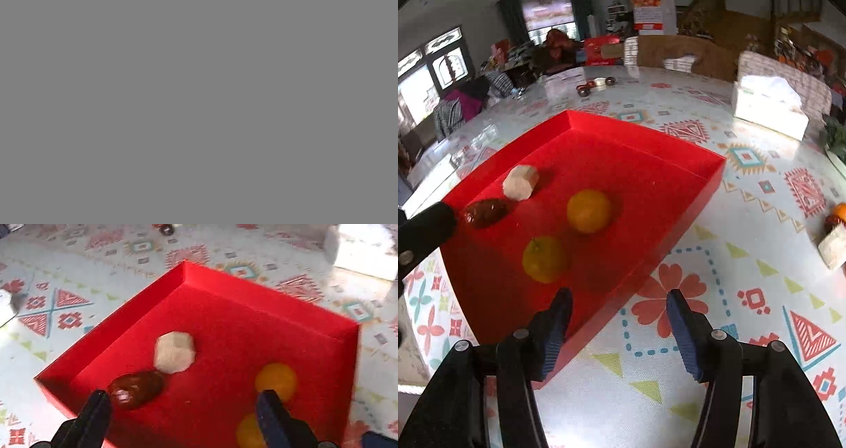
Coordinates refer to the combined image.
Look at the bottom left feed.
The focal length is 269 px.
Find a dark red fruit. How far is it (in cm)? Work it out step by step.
Pixel: (136, 389)
Edges: (133, 372), (145, 403)
Span in pixels = √((145 - 133)² + (403 - 372)²) = 33 px
Physical span ≈ 2.7 cm
Depth = focal length × physical span / span in pixels = 269 × 2.7 / 33 = 22.0 cm
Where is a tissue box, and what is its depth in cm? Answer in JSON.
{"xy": [362, 246], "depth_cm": 38.0}
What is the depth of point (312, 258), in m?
0.443
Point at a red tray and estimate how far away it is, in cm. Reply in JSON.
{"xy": [282, 304], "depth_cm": 29.3}
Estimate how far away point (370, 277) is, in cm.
40.4
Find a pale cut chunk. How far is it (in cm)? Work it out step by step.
Pixel: (175, 352)
Edges: (153, 352), (195, 352)
Span in pixels = 195 - 153 = 42 px
Physical span ≈ 3.7 cm
Depth = focal length × physical span / span in pixels = 269 × 3.7 / 42 = 23.7 cm
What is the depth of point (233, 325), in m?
0.294
